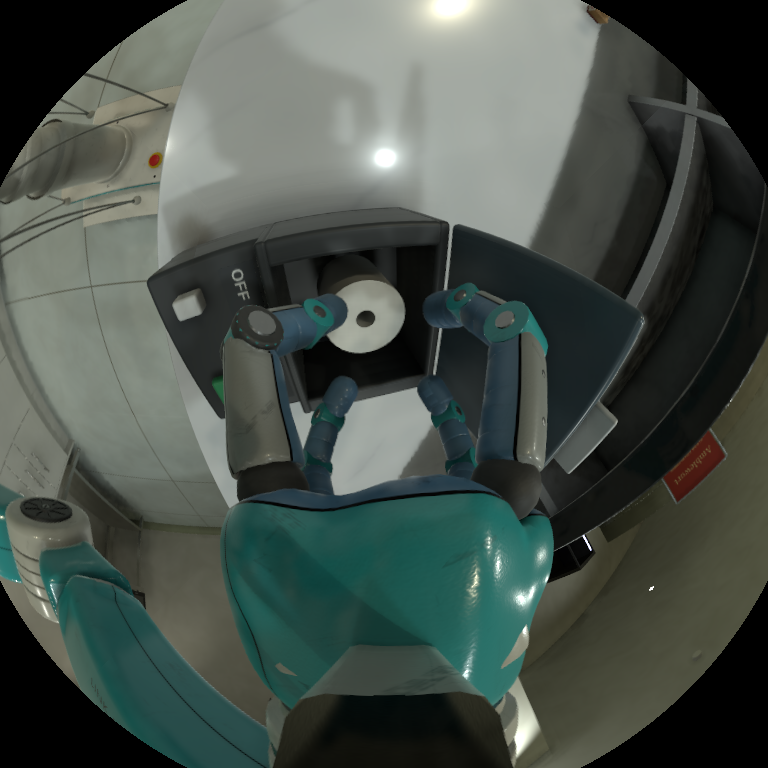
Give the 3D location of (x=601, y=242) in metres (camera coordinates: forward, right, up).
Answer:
(0.227, 0.295, 0.192)

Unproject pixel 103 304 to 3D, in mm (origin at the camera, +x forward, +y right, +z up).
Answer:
(609, -1212, 344)

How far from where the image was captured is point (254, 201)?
0.13 m

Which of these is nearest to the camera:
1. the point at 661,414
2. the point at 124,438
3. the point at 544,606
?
the point at 661,414

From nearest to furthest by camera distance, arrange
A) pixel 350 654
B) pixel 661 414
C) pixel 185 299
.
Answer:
pixel 350 654
pixel 185 299
pixel 661 414

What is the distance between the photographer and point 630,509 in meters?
2.10

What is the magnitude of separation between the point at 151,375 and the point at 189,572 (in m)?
2.44

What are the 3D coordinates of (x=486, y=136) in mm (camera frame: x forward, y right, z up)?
(130, 83, 199)

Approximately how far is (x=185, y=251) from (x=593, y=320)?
22.6 cm

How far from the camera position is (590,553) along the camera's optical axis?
2185 millimetres

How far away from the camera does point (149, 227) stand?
54.2 cm

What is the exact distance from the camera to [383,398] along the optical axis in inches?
12.05

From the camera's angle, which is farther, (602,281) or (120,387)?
(120,387)

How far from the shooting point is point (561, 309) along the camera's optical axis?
7.8cm

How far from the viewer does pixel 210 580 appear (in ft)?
5.82

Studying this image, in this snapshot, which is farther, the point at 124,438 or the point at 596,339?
the point at 124,438

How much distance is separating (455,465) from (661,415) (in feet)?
1.48

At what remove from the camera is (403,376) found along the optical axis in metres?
0.19

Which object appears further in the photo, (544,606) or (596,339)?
(544,606)

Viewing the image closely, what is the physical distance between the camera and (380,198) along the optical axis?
156 mm

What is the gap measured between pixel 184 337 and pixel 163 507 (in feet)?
9.62

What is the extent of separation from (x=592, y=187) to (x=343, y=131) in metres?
0.28

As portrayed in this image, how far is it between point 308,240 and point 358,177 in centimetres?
8.9
